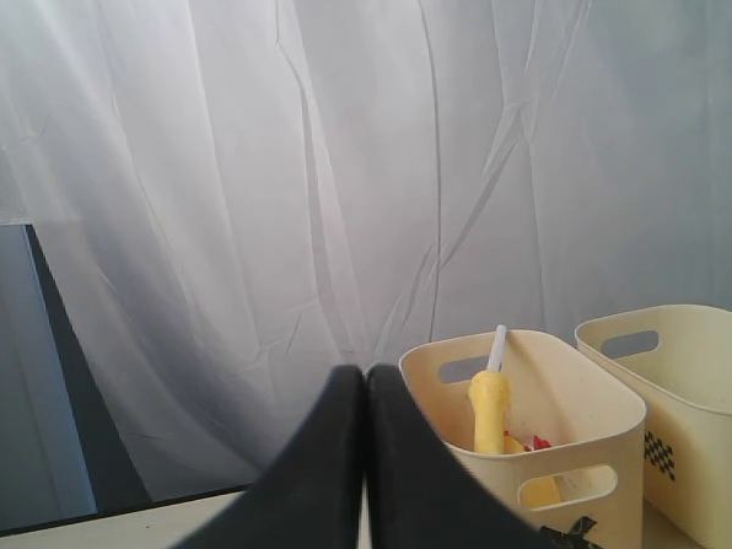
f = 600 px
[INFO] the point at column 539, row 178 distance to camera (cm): 81.8
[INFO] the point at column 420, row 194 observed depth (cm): 80.5
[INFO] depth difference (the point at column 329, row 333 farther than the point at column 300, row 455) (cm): 76.7
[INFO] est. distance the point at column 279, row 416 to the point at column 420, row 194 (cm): 38.9
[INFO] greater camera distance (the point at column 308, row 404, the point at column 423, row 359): point at column 308, row 404
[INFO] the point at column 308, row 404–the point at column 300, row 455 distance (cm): 82.8
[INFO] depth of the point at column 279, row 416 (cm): 90.6
